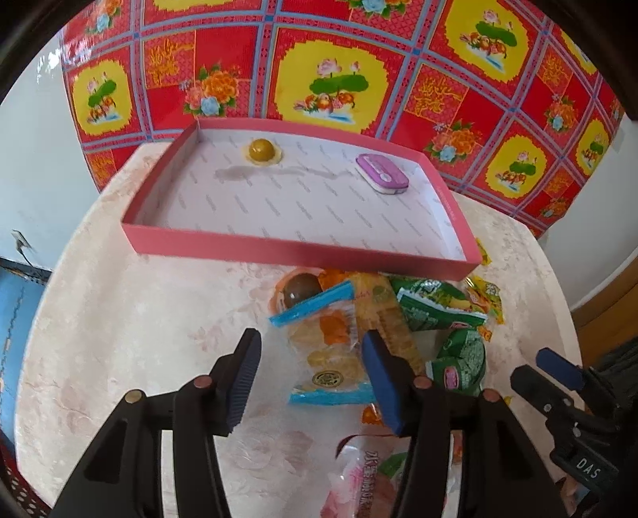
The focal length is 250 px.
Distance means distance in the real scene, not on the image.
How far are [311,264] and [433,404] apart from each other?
0.390ft

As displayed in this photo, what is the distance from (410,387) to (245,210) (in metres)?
0.170

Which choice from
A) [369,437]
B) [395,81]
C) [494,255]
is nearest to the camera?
[369,437]

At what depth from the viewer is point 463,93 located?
17.7 centimetres

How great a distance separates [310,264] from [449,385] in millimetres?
116

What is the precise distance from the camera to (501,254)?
0.235 metres

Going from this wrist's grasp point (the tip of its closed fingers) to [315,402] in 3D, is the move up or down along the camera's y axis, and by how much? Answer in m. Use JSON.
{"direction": "down", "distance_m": 0.033}

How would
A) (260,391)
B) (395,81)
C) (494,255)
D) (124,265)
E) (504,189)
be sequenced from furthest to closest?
(504,189), (494,255), (395,81), (124,265), (260,391)

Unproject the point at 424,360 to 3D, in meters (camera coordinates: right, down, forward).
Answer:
(0.079, 0.061, 0.147)

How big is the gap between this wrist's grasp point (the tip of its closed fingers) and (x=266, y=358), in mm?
29

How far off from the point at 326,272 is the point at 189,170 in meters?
0.171

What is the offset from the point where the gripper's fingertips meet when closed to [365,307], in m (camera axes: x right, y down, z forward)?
(0.033, -0.014, 0.006)

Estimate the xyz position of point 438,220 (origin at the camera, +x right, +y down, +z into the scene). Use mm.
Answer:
(138, -54, 230)

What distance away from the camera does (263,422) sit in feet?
0.368

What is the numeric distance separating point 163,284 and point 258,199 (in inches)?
4.16

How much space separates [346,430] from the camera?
0.116 metres

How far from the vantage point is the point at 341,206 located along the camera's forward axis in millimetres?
212

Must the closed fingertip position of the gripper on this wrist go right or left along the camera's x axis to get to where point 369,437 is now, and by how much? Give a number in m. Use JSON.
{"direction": "right", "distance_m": 0.029}

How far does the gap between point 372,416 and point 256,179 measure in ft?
0.689

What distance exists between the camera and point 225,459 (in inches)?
3.78

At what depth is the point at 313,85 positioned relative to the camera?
0.199 meters

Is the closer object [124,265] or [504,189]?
[124,265]

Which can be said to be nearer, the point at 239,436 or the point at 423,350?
the point at 239,436

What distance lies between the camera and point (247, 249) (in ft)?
0.492

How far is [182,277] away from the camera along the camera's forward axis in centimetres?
15.0

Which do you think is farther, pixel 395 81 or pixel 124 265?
pixel 395 81

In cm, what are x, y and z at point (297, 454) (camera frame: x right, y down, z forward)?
(-0.6, 9.9, 10.5)
